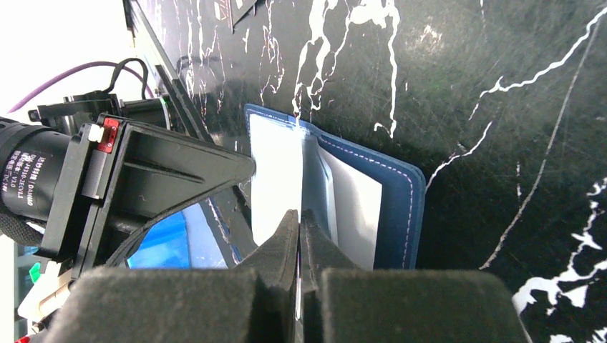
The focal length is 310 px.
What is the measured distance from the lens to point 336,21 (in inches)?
5.16

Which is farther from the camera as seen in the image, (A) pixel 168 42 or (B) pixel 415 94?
(A) pixel 168 42

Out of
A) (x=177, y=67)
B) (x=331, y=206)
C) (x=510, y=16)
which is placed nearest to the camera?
(x=510, y=16)

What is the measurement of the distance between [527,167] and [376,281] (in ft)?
0.24

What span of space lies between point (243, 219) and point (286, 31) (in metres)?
0.20

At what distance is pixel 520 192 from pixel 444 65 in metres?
0.04

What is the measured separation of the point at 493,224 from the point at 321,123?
90 mm

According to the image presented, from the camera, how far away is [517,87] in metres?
0.08

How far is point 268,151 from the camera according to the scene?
0.652 ft

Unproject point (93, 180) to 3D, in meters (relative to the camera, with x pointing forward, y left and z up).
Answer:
(0.182, 0.124, -0.003)

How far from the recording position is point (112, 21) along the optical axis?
1.967 ft

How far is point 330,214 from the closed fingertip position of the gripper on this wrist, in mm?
17

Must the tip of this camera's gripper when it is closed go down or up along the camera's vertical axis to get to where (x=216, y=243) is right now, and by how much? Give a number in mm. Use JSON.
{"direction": "down", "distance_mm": 73}

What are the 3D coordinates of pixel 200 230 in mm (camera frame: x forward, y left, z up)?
(498, 166, -90)

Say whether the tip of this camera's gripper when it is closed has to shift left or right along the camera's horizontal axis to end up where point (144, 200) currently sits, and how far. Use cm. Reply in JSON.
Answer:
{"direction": "left", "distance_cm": 10.0}

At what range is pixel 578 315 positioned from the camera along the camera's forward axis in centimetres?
8.1

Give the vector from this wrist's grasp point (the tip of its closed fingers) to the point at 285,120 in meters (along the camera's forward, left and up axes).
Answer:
(0.034, 0.009, 0.051)

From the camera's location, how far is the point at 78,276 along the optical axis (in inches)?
7.29

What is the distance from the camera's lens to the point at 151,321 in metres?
0.03

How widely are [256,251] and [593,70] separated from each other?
3.68 inches

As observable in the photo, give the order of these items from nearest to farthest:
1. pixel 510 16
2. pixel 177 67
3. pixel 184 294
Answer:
pixel 184 294
pixel 510 16
pixel 177 67

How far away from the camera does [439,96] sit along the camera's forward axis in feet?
0.33

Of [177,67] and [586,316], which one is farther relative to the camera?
[177,67]

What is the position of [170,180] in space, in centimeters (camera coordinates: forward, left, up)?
(19.9, 8.6, -0.4)

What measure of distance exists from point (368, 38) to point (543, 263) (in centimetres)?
9.4

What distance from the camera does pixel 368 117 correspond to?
128mm

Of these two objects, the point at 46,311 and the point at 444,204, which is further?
the point at 46,311
